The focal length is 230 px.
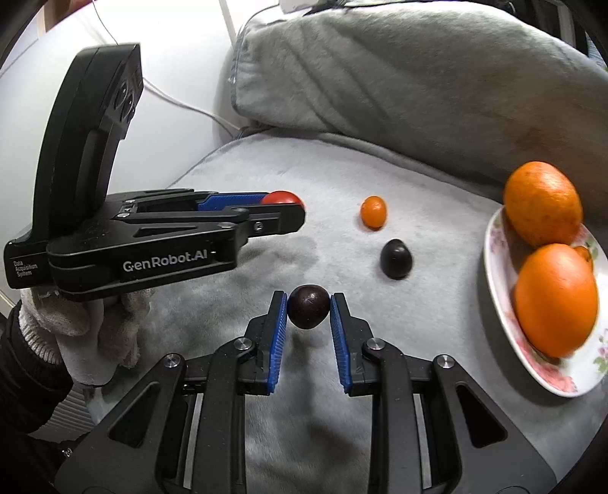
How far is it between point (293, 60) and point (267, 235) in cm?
28.0

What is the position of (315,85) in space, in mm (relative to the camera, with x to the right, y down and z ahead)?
(13, -209, 267)

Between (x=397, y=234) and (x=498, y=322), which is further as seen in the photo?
(x=397, y=234)

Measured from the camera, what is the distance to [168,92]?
272 millimetres

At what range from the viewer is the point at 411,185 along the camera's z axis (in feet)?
0.741

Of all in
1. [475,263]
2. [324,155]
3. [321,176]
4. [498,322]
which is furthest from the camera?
[324,155]

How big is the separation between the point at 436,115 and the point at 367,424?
0.260 m

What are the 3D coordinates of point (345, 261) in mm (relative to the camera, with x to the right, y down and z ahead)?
(32, 17, 182)

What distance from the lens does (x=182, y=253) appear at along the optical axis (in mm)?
76

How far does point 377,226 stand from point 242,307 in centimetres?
12.9

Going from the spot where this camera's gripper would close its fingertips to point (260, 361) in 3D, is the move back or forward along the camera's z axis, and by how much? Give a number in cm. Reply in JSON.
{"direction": "back", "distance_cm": 5.8}

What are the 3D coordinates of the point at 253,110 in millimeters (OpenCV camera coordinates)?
(-83, -205, 325)

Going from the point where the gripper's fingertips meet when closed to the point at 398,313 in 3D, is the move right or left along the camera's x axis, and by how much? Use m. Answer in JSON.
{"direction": "right", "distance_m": 0.062}

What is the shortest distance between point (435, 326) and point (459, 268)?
0.054 metres

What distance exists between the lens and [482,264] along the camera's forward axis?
149mm

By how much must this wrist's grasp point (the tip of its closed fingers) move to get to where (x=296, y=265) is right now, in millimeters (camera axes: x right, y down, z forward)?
(-9, -16, 60)

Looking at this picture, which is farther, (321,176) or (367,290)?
(321,176)

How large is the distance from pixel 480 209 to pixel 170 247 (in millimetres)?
251

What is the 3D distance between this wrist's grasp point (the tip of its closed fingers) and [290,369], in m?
0.047

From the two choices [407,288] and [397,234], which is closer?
[407,288]

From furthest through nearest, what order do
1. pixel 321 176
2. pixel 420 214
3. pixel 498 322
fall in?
pixel 321 176, pixel 420 214, pixel 498 322

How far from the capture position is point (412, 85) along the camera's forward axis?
176 millimetres

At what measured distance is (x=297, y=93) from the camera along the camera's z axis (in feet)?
0.977

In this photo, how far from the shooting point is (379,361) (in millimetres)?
67

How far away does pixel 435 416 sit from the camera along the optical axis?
4.7 centimetres

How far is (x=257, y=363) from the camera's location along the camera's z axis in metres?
0.070

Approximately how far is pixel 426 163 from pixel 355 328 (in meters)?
0.235
